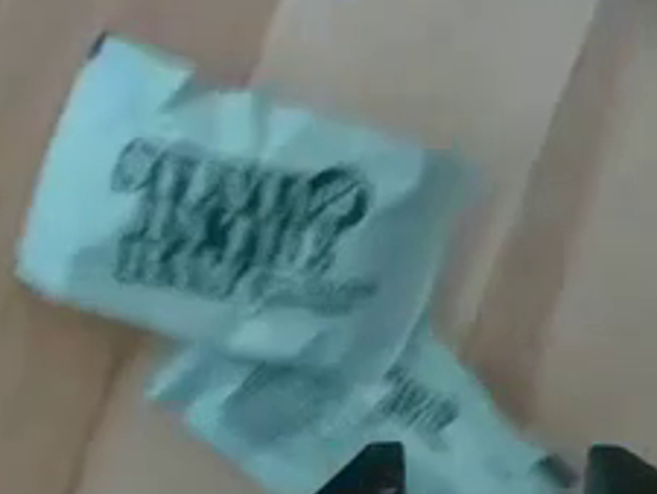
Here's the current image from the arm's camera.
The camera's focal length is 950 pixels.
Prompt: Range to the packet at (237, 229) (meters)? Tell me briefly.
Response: The range from the camera to the packet at (237, 229) is 0.127 m.

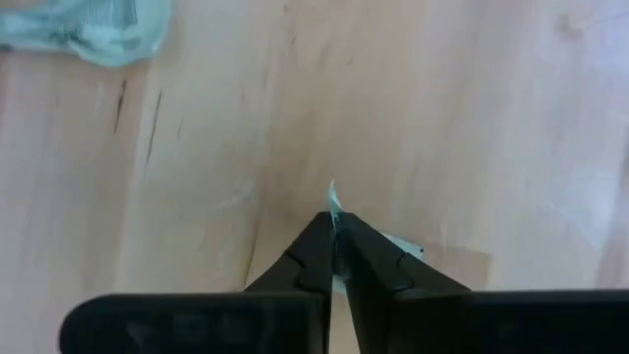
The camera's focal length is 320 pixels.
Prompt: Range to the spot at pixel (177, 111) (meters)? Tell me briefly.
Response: The range from the camera to the spot at pixel (177, 111) is 0.108 m.

